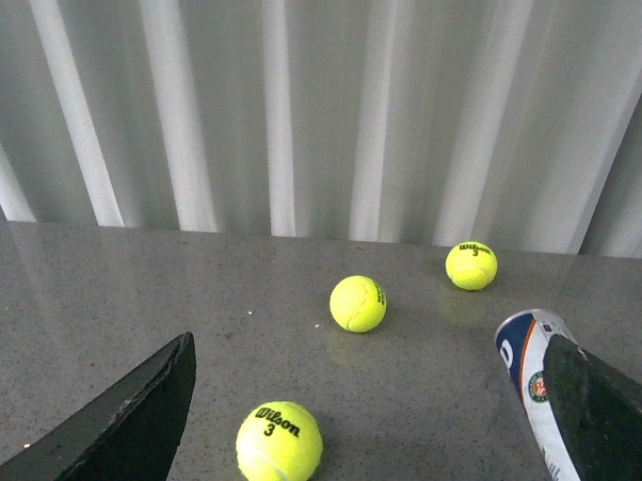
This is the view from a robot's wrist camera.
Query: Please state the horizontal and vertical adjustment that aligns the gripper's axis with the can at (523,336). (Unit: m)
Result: 0.175 meters right, then 0.190 meters down
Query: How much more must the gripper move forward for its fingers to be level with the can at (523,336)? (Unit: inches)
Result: 9.1 inches
